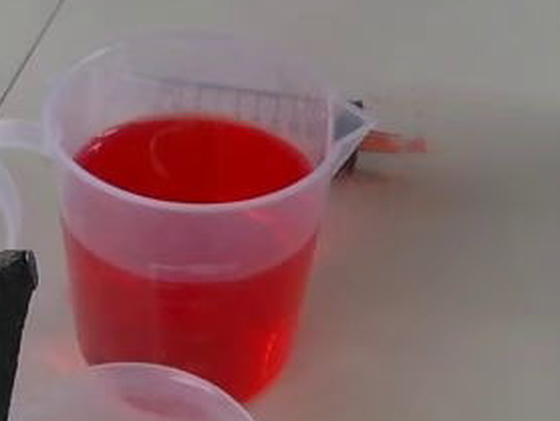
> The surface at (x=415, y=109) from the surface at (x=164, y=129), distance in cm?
19.0
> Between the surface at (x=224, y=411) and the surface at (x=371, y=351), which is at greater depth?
surface at (x=371, y=351)
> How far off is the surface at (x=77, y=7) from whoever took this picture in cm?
48.3
